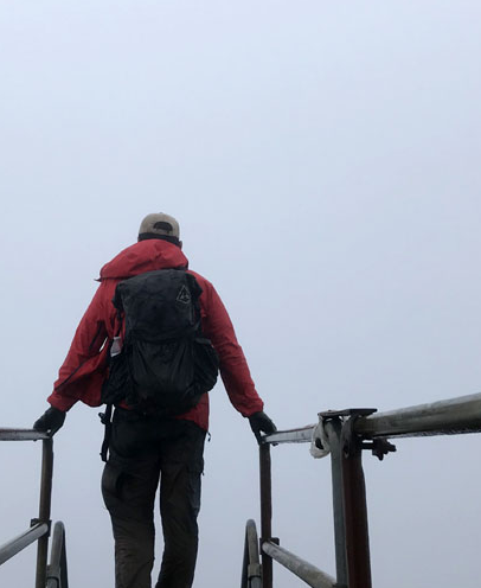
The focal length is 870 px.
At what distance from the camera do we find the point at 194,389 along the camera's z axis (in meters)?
3.46

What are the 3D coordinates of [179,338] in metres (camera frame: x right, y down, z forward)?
(-0.24, 0.18, 3.44)

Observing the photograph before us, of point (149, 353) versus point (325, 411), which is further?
point (149, 353)

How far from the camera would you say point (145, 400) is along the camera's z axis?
134 inches

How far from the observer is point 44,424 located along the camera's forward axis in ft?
12.5

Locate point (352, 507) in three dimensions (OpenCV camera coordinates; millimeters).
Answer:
(247, 475, 1944)

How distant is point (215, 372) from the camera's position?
11.7 feet

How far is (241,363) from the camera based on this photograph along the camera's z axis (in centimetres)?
380

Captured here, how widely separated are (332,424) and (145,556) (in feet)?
6.02

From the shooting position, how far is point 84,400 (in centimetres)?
381

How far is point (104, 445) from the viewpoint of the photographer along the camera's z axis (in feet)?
12.0

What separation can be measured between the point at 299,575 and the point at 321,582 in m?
0.38

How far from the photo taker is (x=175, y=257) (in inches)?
144

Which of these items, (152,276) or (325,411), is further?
(152,276)

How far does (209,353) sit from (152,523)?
0.81 m

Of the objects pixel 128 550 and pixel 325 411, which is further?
pixel 128 550

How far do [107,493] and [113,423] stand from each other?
12.8 inches

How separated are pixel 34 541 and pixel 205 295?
1340 mm

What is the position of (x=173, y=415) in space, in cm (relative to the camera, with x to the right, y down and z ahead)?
(-27, 50, 352)

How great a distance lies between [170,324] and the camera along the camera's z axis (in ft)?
11.2

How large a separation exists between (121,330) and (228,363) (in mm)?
492
